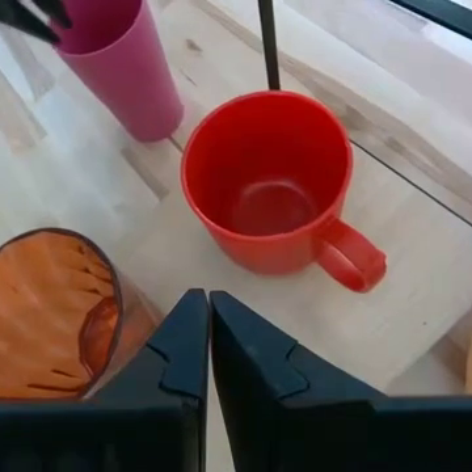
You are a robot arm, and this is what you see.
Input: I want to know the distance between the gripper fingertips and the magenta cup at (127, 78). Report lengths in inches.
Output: 10.0
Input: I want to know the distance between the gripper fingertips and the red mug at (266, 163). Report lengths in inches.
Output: 7.6
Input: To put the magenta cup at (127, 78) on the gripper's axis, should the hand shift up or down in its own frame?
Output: up
